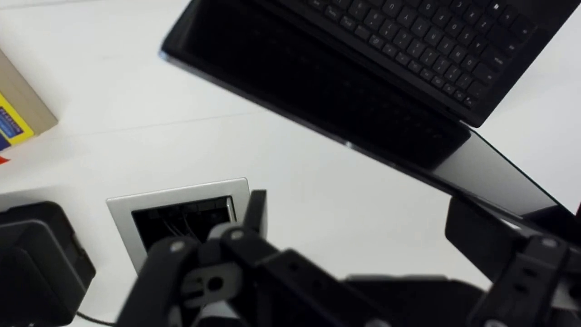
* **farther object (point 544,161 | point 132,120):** point 544,161
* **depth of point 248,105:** 14.2 inches
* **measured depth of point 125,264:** 17.3 inches
